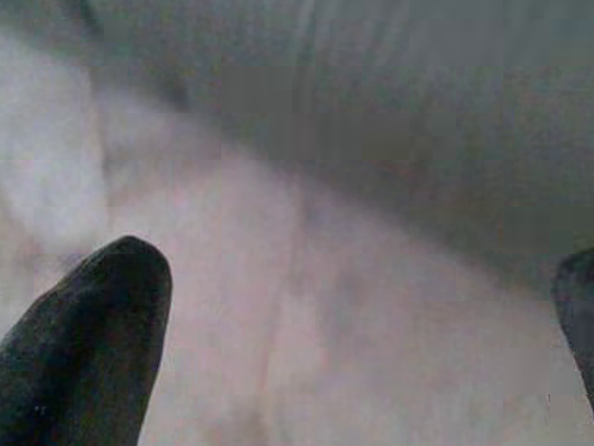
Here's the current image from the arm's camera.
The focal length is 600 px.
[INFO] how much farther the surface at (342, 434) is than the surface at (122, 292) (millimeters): 627
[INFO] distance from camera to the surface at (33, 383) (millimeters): 62
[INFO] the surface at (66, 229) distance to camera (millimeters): 856
